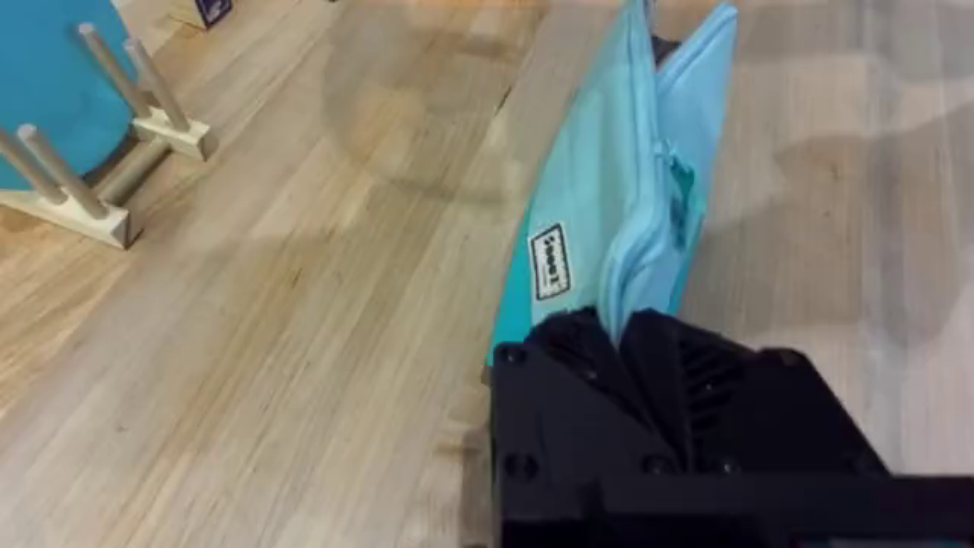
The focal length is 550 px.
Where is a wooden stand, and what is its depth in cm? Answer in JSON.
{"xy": [63, 200], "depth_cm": 27.8}
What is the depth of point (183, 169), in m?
0.317
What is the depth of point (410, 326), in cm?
27.4
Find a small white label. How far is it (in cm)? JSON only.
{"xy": [550, 251], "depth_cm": 22.3}
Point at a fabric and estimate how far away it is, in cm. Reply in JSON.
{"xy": [611, 226], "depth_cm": 20.6}
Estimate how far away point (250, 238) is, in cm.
29.5
